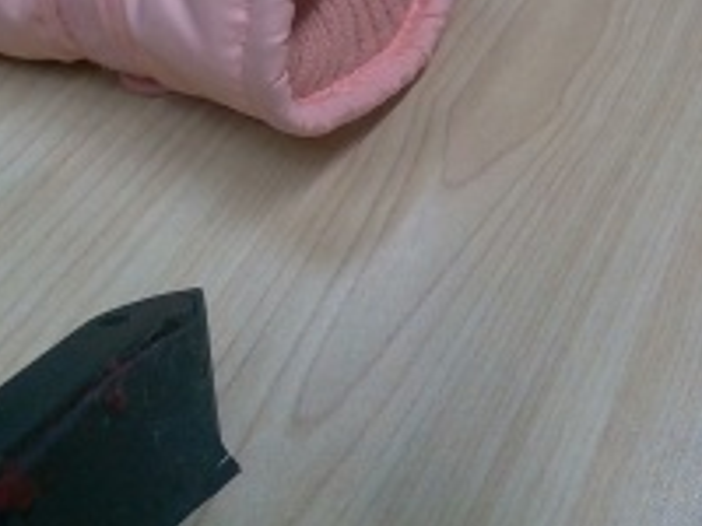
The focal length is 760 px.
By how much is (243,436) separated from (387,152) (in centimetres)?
6.9

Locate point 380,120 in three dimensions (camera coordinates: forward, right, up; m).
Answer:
(0.173, 0.007, 0.032)

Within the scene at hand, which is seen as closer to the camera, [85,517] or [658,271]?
[85,517]

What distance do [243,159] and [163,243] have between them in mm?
26

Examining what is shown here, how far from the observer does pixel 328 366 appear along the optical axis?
0.137 meters

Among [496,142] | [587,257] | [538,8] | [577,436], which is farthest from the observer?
[538,8]

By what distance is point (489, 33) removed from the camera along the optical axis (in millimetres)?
188

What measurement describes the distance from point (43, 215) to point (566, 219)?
106 millimetres

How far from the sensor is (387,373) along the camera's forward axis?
0.440 ft

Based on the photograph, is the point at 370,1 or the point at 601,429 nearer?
the point at 601,429

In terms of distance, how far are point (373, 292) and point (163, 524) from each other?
68 mm

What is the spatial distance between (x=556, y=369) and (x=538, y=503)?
2.4cm

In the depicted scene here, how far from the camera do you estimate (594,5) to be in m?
0.189

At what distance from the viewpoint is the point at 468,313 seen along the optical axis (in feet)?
0.456

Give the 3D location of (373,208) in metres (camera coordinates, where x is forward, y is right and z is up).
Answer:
(0.158, 0.005, 0.011)

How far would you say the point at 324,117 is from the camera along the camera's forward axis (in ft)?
0.519

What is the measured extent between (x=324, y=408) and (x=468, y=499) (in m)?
0.029

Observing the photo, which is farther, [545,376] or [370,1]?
[370,1]

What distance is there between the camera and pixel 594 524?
0.112m

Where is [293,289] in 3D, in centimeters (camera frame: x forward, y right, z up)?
(14.8, -1.0, -0.5)

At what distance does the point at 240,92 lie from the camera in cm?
15.3

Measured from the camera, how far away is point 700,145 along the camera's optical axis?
0.156 metres

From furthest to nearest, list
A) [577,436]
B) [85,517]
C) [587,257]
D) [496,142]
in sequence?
[496,142], [587,257], [577,436], [85,517]
